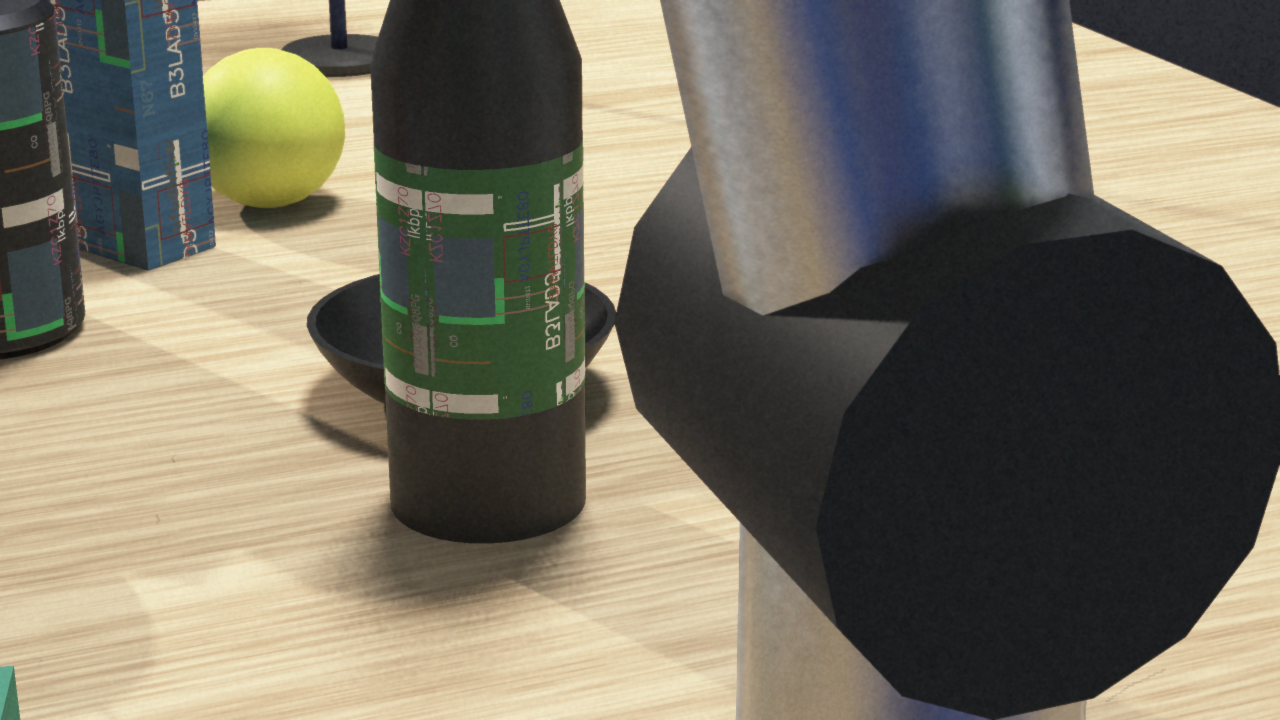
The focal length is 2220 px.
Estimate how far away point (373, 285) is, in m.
0.78
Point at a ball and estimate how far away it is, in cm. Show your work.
Position in the image: (271, 127)
Edges: (270, 49), (282, 205)
Size in pixels = √((282 − 270)² + (205 − 49)²) = 156 px
True size ≈ 6.4 cm
Distance = focal length × true size / size in pixels = 2220 × 6.4 / 156 = 91.1 cm
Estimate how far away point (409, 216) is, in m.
0.62
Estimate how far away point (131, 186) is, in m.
0.86
